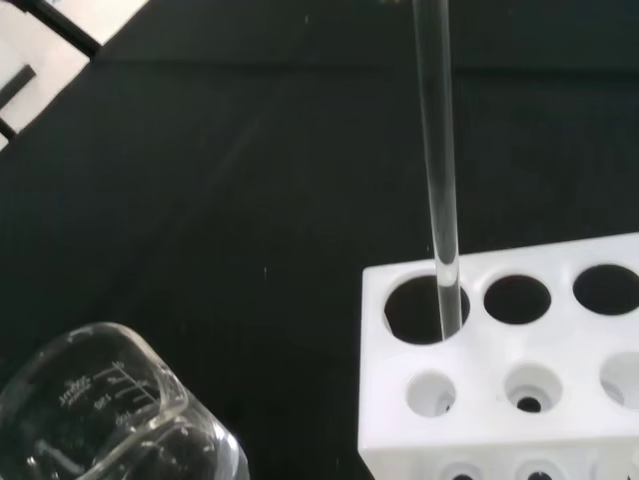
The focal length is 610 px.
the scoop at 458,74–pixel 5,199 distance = Not visible
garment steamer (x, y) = Not in this picture
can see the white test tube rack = True
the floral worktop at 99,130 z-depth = Not visible
